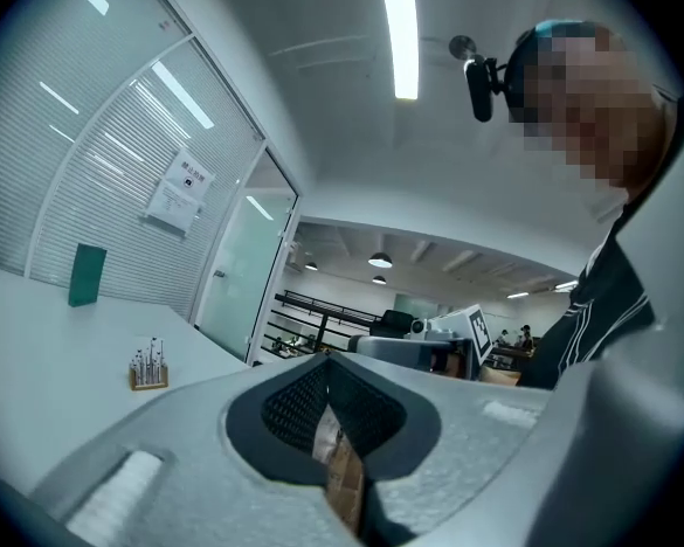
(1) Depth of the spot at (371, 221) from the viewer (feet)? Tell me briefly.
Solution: Somewhere near 7.2 feet.
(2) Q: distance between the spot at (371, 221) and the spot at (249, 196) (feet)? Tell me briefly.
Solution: Just about 5.7 feet.
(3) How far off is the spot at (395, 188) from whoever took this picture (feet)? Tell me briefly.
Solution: Roughly 7.3 feet.
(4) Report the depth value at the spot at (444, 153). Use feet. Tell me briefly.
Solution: About 7.0 feet from the camera.
